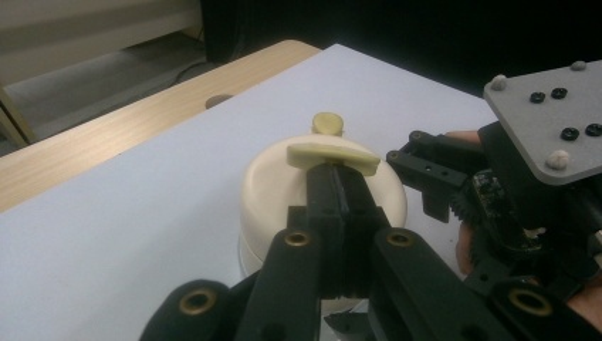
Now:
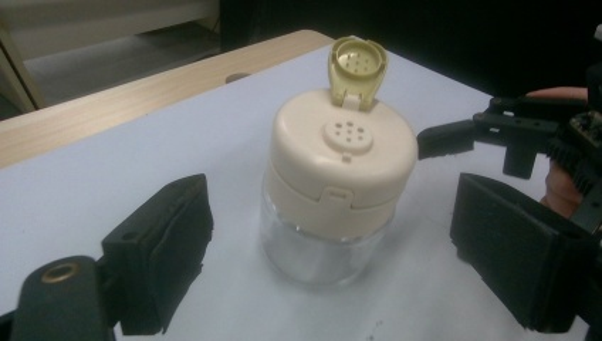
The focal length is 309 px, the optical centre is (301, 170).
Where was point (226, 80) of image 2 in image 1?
[207, 104]
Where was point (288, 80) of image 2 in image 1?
[273, 99]
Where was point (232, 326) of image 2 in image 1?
out of view
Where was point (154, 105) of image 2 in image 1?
[133, 138]
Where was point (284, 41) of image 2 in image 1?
[267, 55]
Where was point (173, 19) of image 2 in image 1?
[156, 31]
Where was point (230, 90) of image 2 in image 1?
[212, 115]
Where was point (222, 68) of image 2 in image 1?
[204, 90]
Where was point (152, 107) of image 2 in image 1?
[131, 140]
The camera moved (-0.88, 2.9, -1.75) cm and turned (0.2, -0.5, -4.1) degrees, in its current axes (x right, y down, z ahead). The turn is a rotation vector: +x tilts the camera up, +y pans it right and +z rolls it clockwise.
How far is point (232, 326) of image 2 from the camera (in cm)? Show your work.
Match in image 1: out of view, so can't triangulate
Depth by eye ≈ 19.1 cm
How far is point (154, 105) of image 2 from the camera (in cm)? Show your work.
Match in image 1: (133, 138)
Lens distortion: small
Without the rotation = (133, 138) rotated by (-0.2, 0.5, 4.1) degrees = (139, 127)
Parallax in y = 127 - 105 = 22 px
Pixels from centre = 127 - 170 = -43 px
Depth = (focal length × move down - pixels from centre × move ahead) / parallax = (309 × 2.9 - (-43) × (-1.75)) / 22 = (896.1 - 75.25) / 22 = 820.85 / 22 = 37.3 cm
